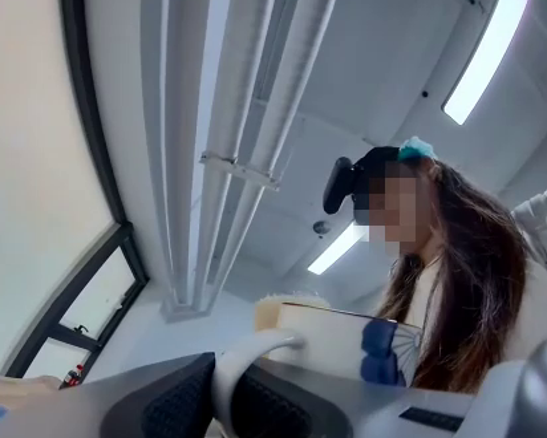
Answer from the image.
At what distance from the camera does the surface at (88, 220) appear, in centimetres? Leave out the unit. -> 85.1
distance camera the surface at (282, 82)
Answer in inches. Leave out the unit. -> 28.8
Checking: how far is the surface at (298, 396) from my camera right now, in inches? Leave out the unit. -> 2.4
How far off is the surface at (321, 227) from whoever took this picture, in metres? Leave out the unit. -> 2.788
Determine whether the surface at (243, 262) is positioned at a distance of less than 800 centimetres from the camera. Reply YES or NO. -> YES
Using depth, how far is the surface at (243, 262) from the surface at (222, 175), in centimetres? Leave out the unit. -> 279.0
